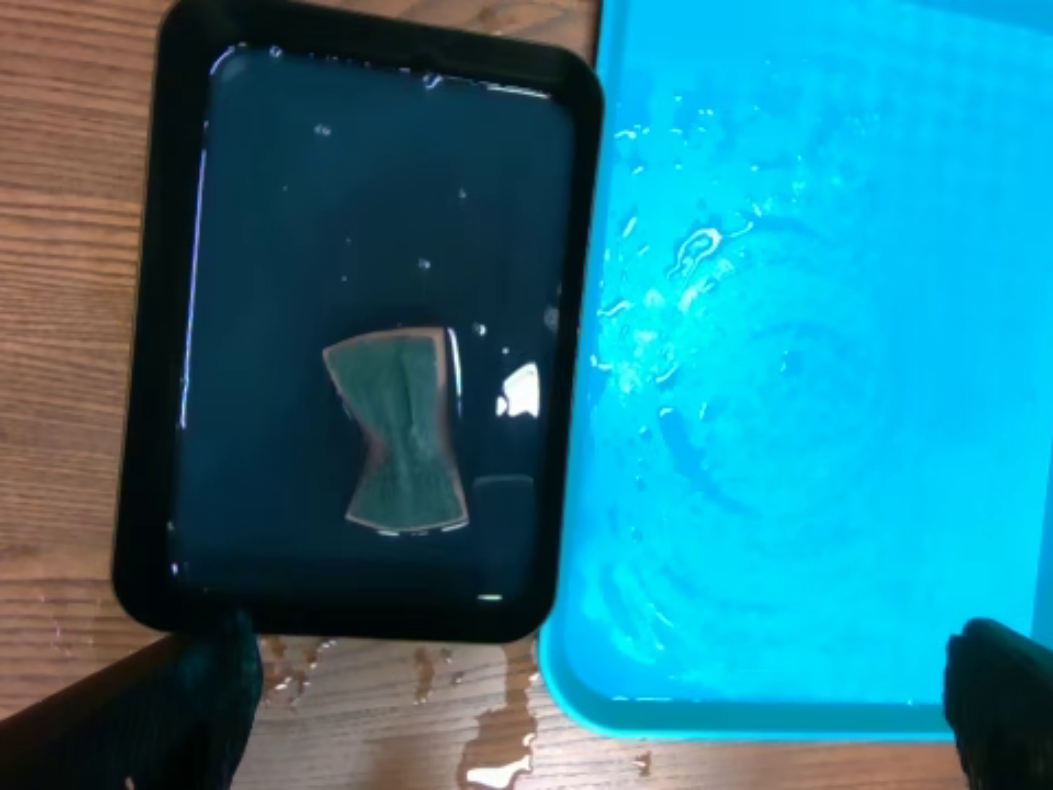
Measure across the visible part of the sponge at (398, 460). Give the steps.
True span: about 9.2 cm
Edge pixels: (382, 331), (407, 532)
Apparent span = sqrt((407 - 382)^2 + (532 - 331)^2) = 203 px
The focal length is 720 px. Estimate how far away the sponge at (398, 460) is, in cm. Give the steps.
Distance from the camera = focal length * true span / apparent span = 720 * 9.2 / 203 = 32.6 cm
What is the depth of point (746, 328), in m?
0.38
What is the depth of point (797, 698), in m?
0.39
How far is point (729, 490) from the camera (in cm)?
37.7
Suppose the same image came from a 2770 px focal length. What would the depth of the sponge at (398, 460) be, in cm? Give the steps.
Distance from the camera = focal length * true span / apparent span = 2770 * 9.2 / 203 = 125.5 cm
